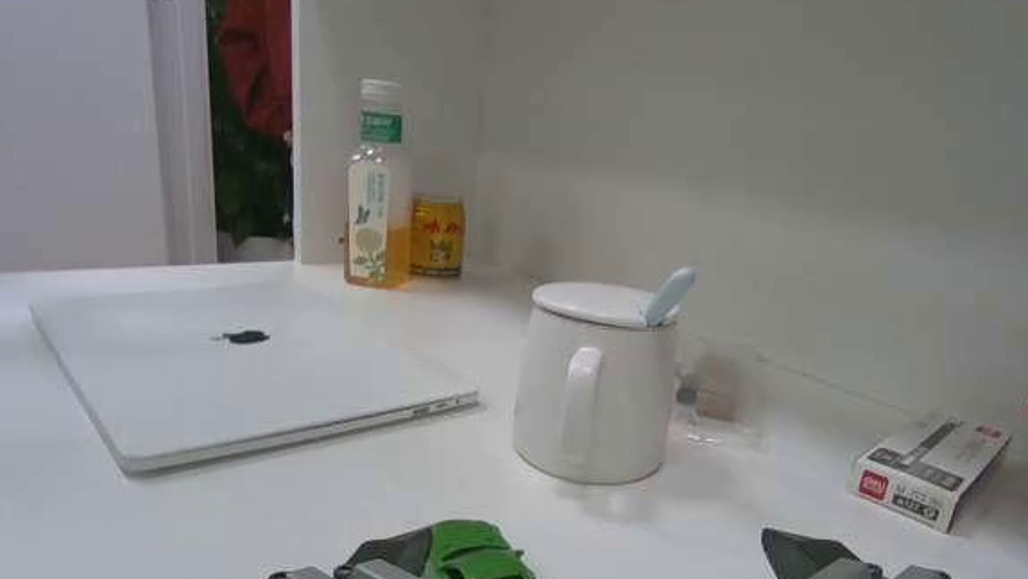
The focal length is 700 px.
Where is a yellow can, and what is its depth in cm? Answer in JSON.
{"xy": [439, 216], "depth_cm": 76.0}
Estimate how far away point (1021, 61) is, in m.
0.471
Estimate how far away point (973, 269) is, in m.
0.514
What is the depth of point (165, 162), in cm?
190.2
